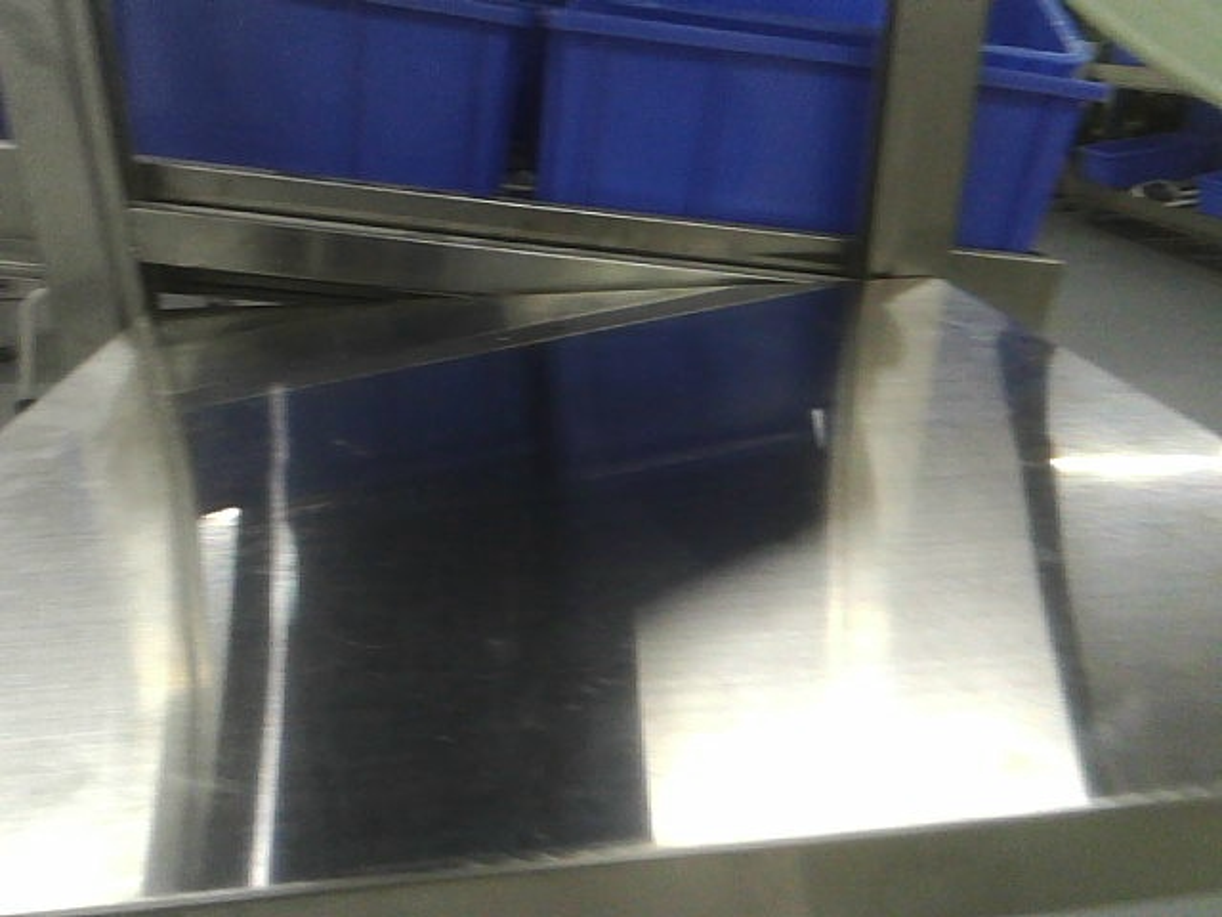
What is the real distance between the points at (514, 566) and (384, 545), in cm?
5.7
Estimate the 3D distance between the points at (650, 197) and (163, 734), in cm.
62.5
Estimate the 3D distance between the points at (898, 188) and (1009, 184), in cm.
15.0
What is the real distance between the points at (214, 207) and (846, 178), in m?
0.515
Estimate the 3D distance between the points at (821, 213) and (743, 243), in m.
0.086
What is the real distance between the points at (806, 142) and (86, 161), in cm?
55.1
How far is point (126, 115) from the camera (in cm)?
67.5
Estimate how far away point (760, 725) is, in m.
0.279
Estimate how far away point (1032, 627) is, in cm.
32.3
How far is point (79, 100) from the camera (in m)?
0.648
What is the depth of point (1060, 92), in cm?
78.7
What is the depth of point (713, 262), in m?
0.791
